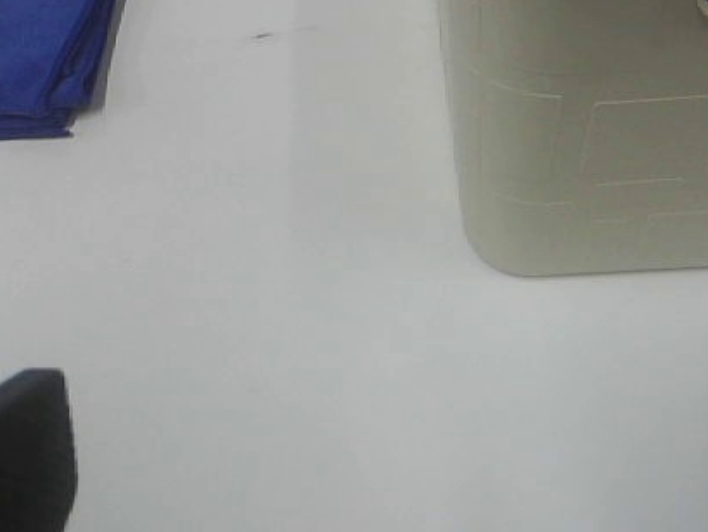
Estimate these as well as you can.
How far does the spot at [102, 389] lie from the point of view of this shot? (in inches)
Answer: 16.2 inches
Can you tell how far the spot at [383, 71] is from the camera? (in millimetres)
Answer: 520 millimetres
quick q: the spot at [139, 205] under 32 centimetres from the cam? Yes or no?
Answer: no
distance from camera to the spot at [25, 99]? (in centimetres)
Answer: 49.7 centimetres
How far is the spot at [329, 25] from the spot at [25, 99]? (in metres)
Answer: 0.187 metres
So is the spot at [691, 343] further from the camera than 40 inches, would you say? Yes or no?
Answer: no
